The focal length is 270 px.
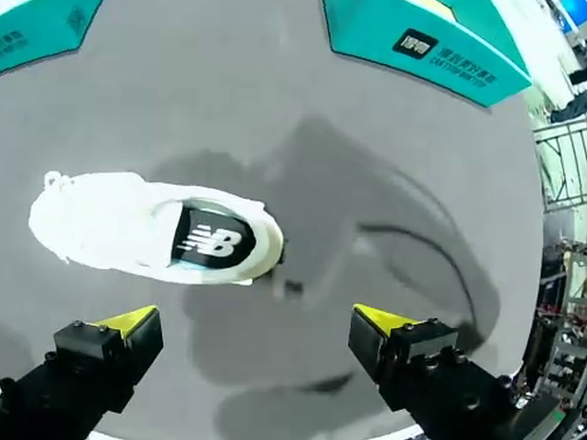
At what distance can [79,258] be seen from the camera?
19.2 cm

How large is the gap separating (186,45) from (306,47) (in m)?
0.170

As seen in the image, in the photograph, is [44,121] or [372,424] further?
[372,424]

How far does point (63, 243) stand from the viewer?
18.4 cm

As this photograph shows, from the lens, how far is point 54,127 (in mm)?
242

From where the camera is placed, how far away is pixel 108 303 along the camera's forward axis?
0.256m

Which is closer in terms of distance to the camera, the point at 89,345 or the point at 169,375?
the point at 89,345

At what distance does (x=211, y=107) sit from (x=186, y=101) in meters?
0.034

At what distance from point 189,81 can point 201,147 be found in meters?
0.097

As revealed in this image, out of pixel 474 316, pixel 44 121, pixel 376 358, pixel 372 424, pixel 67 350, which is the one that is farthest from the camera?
pixel 474 316

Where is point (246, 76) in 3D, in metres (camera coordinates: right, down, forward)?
(-0.055, -0.187, 0.306)

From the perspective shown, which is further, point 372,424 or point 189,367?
point 372,424

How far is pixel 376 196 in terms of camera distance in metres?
0.336

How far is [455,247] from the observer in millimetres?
367

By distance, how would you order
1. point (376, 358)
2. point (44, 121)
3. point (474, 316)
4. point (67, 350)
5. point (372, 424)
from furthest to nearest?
point (474, 316), point (372, 424), point (44, 121), point (376, 358), point (67, 350)

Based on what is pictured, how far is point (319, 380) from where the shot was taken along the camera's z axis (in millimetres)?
310

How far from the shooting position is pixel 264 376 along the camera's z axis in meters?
0.294

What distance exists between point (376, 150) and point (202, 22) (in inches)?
12.28

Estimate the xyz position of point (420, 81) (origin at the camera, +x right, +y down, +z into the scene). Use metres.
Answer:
(0.223, -0.229, 0.370)

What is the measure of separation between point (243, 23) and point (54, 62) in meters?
0.318

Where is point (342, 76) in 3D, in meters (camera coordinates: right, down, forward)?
(0.076, -0.202, 0.336)

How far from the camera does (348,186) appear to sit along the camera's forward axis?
1.075 ft

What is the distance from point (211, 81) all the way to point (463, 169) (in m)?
0.410
